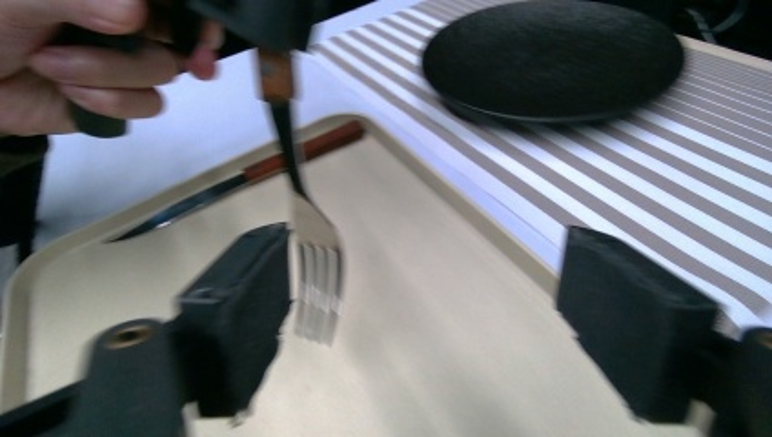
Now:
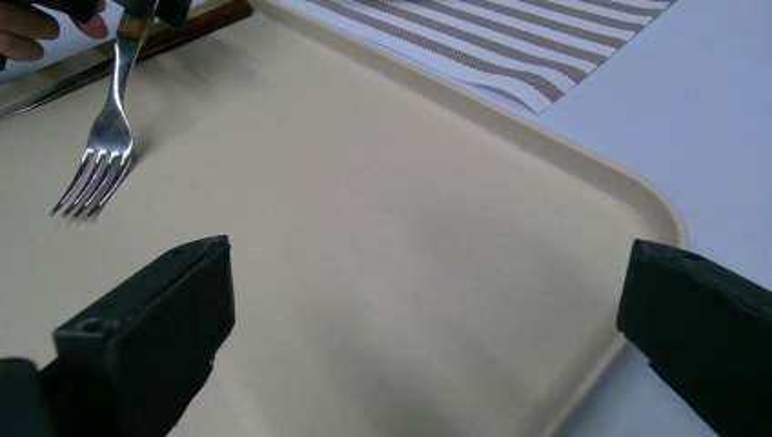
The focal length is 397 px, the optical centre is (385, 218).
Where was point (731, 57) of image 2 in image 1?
out of view
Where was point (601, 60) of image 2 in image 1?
out of view
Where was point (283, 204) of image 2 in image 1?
out of view
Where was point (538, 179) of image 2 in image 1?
out of view
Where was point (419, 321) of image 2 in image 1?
out of view
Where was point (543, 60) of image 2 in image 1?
[709, 272]
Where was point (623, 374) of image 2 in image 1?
out of view
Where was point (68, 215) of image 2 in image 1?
hidden
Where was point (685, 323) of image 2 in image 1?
on the gripper
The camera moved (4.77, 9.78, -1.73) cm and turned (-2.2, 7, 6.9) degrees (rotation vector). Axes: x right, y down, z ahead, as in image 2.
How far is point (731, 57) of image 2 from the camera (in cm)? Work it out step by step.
Same point in image 1: out of view, so can't triangulate
Estimated depth ≈ 22.2 cm
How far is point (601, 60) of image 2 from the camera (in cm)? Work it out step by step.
Same point in image 1: out of view, so can't triangulate
Estimated depth ≈ 23.5 cm
